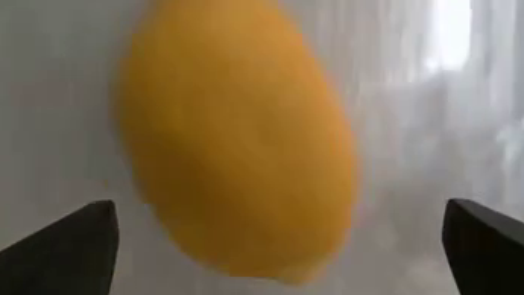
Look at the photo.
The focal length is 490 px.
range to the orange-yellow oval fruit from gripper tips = 0.052 metres.
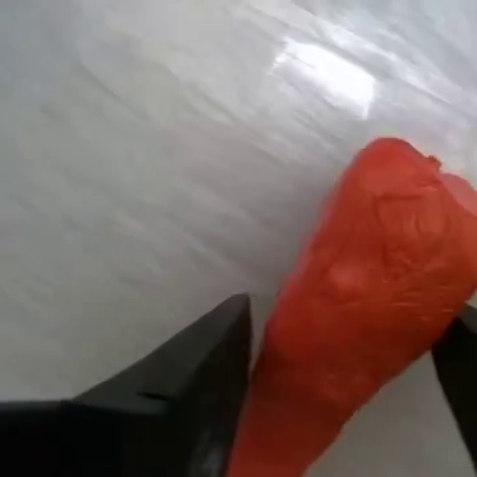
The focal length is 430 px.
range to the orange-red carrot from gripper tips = 0.028 metres.
